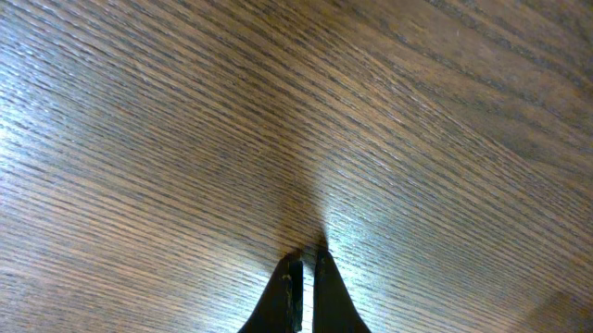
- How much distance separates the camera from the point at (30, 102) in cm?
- 6.8 centimetres.
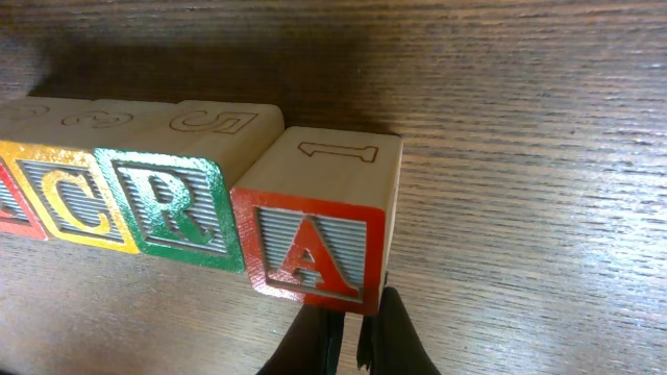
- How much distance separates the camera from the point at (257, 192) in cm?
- 6.4 centimetres.
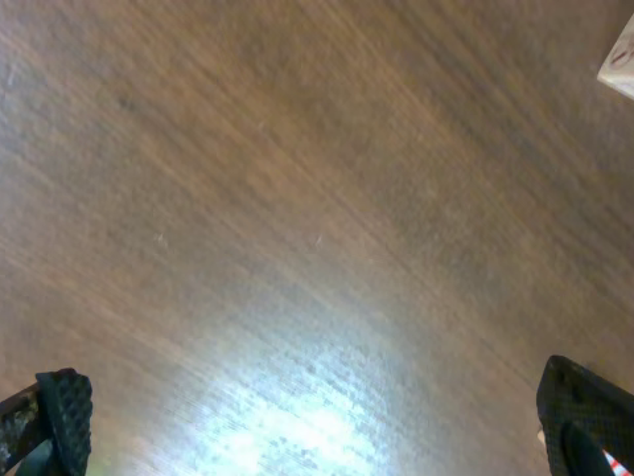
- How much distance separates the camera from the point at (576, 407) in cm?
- 8.0 centimetres.
